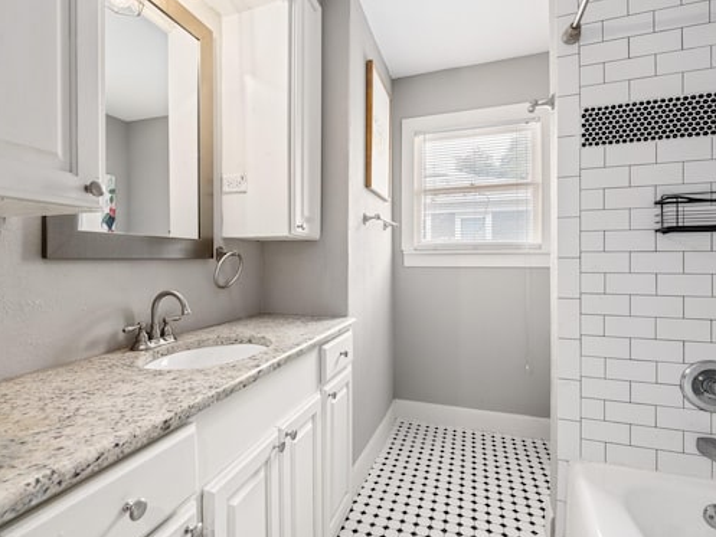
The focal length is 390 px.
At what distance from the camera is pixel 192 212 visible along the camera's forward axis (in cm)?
151

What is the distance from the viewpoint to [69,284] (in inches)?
40.2

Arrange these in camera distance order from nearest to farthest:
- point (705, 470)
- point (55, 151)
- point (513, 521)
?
1. point (55, 151)
2. point (705, 470)
3. point (513, 521)

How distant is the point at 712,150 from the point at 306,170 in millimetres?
1459

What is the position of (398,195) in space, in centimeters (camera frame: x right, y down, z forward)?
(28, -54, 288)

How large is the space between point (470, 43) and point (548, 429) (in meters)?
2.51

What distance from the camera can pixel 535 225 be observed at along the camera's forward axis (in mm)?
2636

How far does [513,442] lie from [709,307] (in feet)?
5.20

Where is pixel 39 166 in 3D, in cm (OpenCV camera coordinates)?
(-56, -18, 66)

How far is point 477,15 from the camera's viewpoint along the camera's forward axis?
2190 millimetres

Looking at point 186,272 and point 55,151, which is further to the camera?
point 186,272

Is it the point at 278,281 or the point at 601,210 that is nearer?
the point at 601,210

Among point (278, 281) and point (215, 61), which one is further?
point (278, 281)

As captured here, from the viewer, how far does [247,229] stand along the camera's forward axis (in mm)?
1648

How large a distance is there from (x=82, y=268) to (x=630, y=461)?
1.91 m

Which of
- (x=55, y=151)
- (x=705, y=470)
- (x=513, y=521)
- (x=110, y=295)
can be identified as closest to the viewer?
(x=55, y=151)

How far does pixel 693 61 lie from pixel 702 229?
58 centimetres

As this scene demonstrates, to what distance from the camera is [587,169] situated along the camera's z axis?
150 centimetres

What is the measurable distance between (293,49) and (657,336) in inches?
68.8

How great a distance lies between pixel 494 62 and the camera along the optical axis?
2.68 meters

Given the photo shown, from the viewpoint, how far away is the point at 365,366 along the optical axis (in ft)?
7.23

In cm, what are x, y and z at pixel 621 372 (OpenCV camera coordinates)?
(95, 37, 147)

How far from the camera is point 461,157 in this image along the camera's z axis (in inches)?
110
